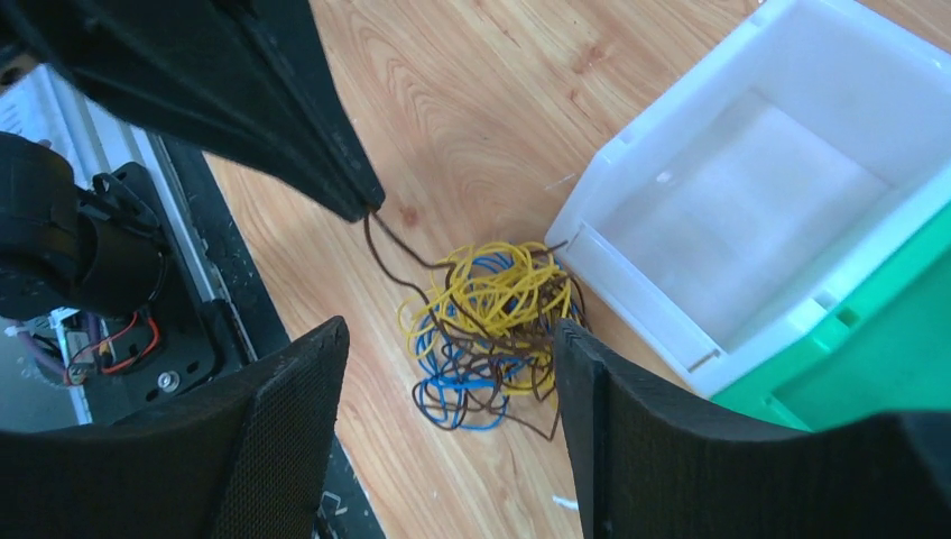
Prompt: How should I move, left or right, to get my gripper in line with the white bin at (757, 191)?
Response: Right

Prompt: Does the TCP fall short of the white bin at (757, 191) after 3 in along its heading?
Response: Yes

